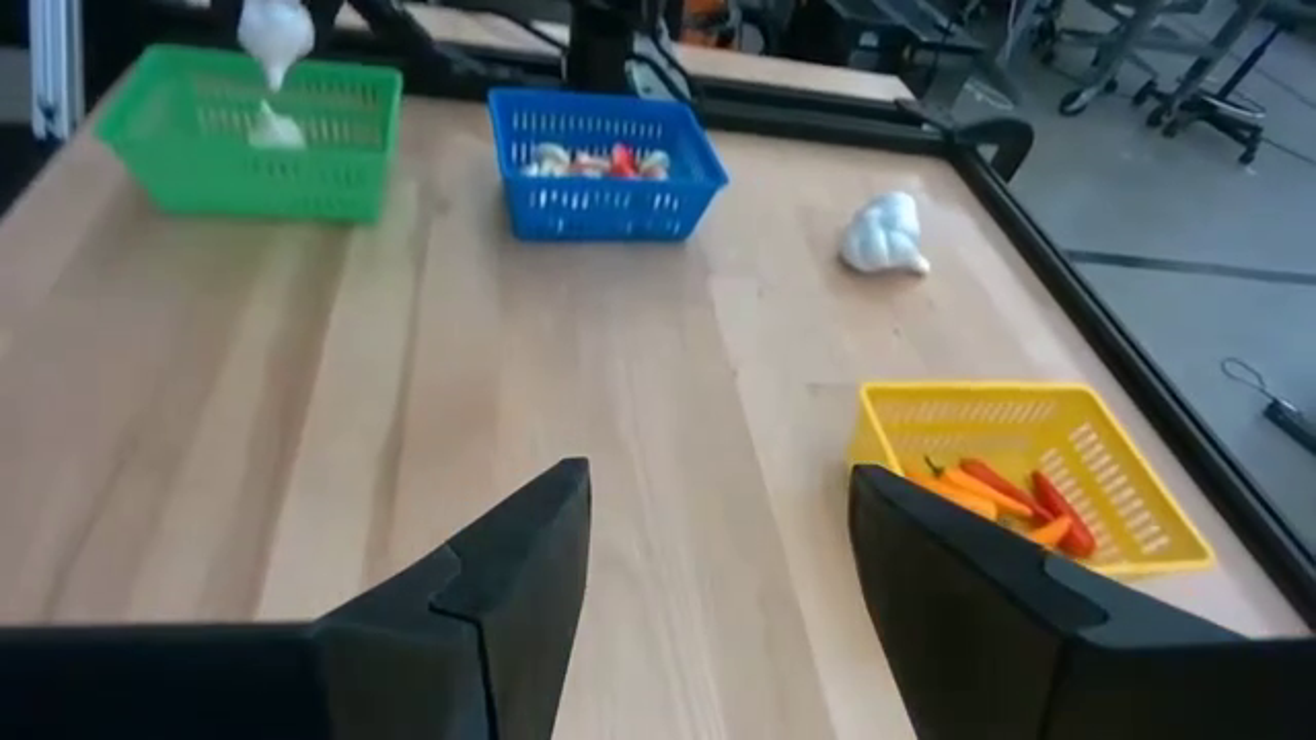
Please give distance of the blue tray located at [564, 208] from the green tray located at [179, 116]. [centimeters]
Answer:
25.8 cm.
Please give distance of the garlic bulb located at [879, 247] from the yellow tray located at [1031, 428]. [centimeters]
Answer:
16.6 cm.
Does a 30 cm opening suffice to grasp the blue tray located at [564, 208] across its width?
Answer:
Yes.
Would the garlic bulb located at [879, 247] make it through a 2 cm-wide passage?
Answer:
No.
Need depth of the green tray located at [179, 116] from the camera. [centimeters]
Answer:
43.1 cm.
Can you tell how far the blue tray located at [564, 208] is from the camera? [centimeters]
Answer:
43.8 cm.
